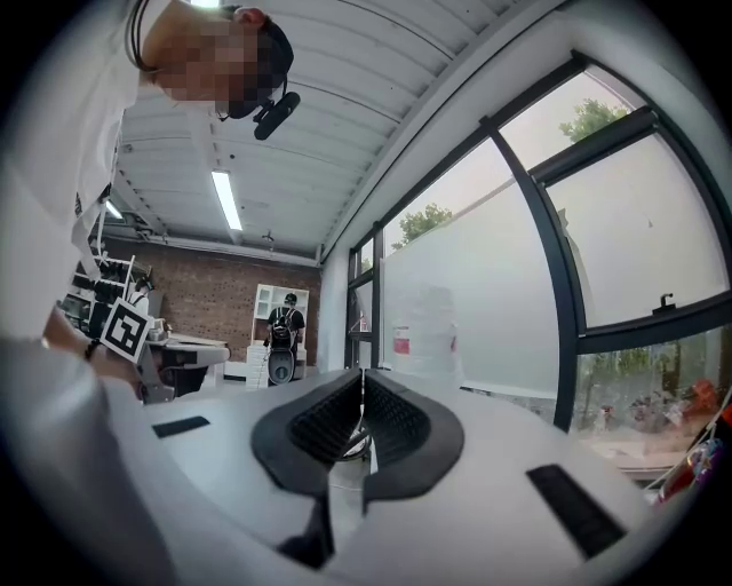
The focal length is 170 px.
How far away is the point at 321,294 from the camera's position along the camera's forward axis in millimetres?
3425

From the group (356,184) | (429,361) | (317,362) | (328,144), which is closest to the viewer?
(429,361)

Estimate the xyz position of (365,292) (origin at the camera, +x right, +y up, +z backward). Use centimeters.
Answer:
(-1.0, -5.9, -245.7)

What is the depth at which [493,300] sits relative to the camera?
83.9 cm

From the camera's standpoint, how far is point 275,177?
1.635m

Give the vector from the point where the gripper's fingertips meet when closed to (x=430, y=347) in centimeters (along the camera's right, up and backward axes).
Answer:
(21.7, -13.9, -41.8)

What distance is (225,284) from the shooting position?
2746 millimetres

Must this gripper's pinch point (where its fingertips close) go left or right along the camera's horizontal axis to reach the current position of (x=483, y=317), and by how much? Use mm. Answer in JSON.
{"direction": "right", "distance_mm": 691}

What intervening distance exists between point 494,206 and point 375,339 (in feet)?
5.244

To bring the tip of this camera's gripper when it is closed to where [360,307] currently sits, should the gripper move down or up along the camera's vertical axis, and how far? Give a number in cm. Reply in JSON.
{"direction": "down", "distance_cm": 23.4}

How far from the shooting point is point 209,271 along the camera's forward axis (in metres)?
2.634

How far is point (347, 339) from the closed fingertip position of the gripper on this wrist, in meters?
2.591

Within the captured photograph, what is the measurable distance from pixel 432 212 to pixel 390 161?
59.5 cm

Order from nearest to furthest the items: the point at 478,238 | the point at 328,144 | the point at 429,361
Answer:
the point at 429,361 < the point at 478,238 < the point at 328,144

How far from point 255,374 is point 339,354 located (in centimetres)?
140.3

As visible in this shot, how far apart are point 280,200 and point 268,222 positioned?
2.144 feet

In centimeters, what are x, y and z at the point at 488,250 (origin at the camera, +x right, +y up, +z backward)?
(72.9, 22.7, -88.3)

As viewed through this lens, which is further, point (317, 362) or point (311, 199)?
point (317, 362)

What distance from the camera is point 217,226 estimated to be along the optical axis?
2445mm

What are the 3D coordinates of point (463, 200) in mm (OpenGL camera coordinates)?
(704, 631, -1067)

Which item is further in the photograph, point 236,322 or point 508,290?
point 236,322

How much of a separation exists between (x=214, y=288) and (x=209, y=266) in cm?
46.9

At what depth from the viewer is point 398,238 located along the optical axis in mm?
1810

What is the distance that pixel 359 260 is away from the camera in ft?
9.125

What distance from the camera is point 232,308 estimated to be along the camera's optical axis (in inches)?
108.12

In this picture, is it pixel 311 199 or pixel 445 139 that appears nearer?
pixel 445 139

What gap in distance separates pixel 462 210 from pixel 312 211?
1.966m
